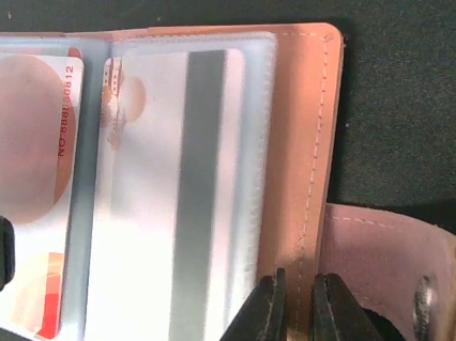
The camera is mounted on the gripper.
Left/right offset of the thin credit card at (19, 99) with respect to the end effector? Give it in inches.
Left 3.4 in
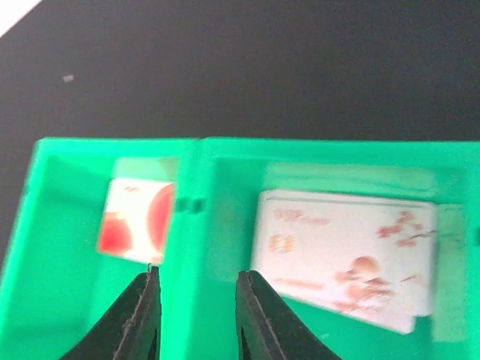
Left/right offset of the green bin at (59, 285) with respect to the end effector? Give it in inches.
Left 3.7 in
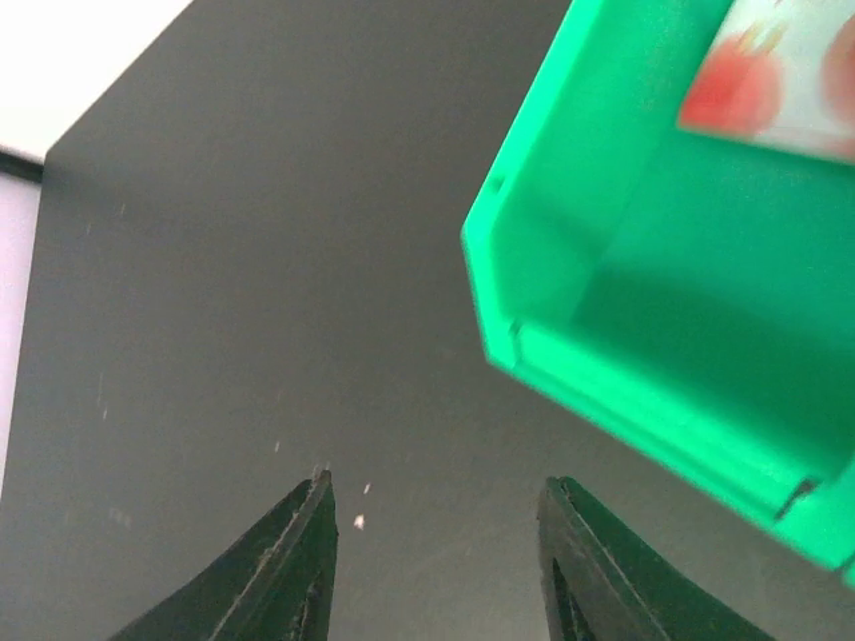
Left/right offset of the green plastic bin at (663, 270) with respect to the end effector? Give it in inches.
Right 3.4 in
